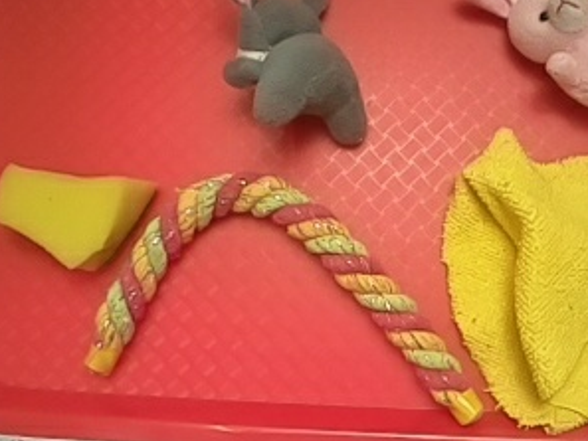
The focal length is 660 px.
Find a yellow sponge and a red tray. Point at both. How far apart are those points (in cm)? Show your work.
Yellow sponge: pixel (68, 210), depth ≈ 26.6 cm
Red tray: pixel (46, 14), depth ≈ 30.5 cm
Offset in the image plane ≈ 10.1 cm
Depth offset = 30.5 - 26.6 = 3.9 cm
Total distance = √(offset in the image plane² + depth offset²) = √(10.1² + 3.9²) = 10.8 cm
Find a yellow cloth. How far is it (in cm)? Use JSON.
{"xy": [567, 279], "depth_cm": 26.2}
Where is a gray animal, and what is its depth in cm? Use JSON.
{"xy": [290, 66], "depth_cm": 25.2}
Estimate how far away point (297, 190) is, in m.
0.292
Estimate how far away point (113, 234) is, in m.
0.271
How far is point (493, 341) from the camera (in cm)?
27.8
